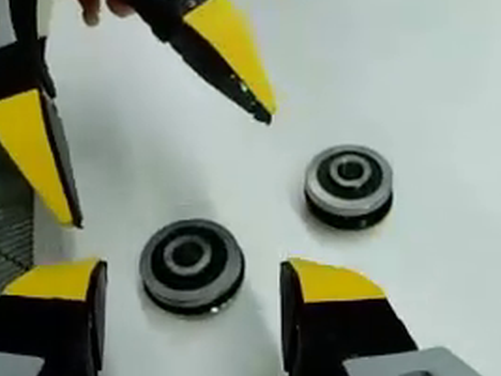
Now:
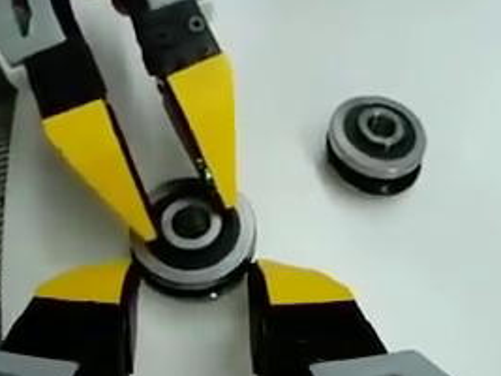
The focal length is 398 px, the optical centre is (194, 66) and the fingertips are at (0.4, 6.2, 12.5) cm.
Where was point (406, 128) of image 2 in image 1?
[373, 168]
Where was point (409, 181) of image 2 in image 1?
[383, 212]
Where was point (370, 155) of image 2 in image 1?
[342, 197]
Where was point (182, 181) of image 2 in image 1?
[178, 223]
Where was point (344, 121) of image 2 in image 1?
[317, 172]
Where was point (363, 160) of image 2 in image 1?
[336, 203]
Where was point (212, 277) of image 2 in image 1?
[210, 295]
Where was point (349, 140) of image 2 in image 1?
[323, 187]
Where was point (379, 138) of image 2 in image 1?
[349, 181]
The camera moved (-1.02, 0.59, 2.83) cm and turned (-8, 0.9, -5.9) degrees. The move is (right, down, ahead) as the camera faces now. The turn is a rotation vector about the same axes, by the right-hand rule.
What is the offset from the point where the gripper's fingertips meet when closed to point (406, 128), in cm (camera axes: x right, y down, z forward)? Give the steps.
Same point in image 1: (373, 168)
Lens distortion: too large to triangulate
Estimated depth ≈ 14.4 cm
Right of the camera ≈ 8.6 cm
Down from the camera ≈ 2.5 cm
Offset = (right, down, depth) − fingertips = (8.6, 2.5, 14.4) − (0.4, 6.2, 12.5) = (8.2, -3.7, 1.9) cm
Would the fingertips close on that exact spot? no
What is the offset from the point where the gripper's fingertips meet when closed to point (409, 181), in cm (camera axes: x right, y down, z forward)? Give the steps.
Same point in image 1: (383, 212)
Lens distortion: too large to triangulate
Estimated depth ≈ 13.8 cm
Right of the camera ≈ 8.6 cm
Down from the camera ≈ 4.6 cm
Offset = (right, down, depth) − fingertips = (8.6, 4.6, 13.8) − (0.4, 6.2, 12.5) = (8.2, -1.6, 1.3) cm
Would the fingertips close on that exact spot? no
